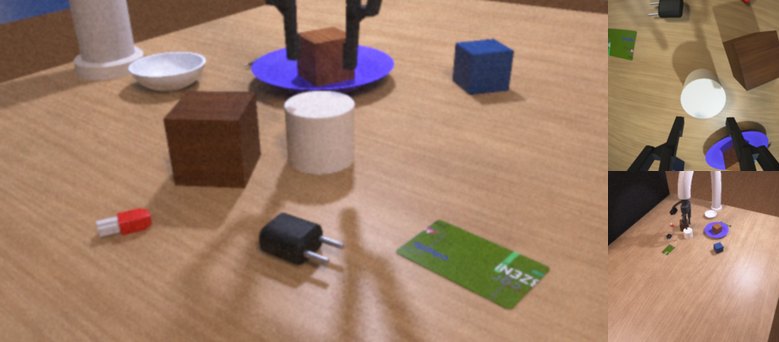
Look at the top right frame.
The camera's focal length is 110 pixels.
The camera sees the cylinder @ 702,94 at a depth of 15 cm.
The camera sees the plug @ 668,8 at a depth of 14 cm.
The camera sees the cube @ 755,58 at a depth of 12 cm.
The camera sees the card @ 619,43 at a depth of 17 cm.
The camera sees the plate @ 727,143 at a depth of 25 cm.
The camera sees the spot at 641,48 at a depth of 18 cm.
